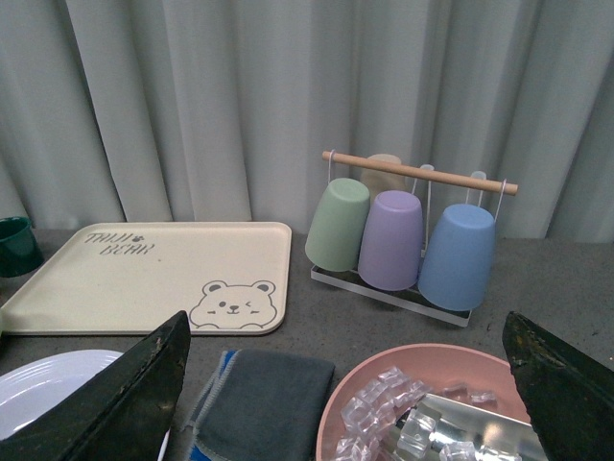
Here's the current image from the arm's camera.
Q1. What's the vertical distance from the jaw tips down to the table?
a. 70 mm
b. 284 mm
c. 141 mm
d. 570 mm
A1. b

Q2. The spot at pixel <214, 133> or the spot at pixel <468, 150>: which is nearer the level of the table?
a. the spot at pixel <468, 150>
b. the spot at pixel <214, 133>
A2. a

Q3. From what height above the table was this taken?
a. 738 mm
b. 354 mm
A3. b

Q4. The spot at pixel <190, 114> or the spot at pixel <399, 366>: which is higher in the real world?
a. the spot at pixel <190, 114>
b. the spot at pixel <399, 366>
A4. a

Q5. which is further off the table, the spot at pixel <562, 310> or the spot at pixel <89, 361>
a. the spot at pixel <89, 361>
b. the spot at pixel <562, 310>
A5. a

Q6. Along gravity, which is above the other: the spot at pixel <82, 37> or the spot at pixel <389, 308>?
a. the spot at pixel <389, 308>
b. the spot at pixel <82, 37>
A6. b

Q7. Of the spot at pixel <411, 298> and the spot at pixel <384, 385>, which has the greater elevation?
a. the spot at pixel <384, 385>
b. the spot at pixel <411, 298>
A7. a

